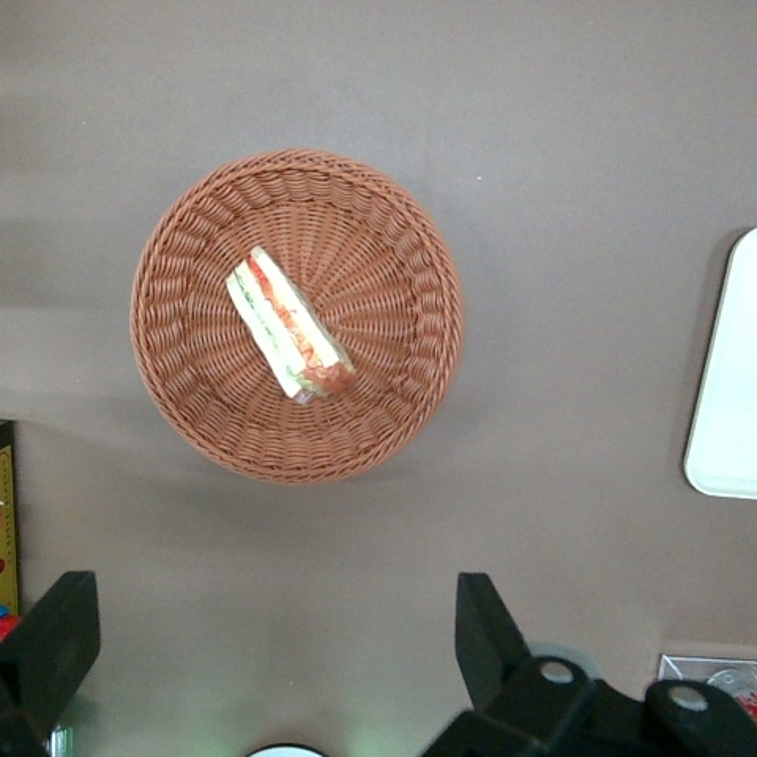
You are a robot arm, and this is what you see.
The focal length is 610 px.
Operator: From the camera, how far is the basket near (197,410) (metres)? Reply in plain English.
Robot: Roughly 0.58 metres from the viewpoint.
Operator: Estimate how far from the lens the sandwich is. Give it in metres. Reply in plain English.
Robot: 0.50 metres or so.
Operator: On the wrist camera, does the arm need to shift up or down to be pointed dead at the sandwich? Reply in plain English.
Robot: Should be up.
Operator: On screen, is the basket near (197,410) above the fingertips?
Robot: Yes.
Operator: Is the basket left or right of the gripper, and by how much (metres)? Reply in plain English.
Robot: Estimate: 0.11 metres left.
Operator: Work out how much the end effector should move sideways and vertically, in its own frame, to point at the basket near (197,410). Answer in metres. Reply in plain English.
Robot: It's 0.11 metres left and 0.04 metres down in the gripper's frame.
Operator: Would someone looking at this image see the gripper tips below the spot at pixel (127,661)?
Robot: No.
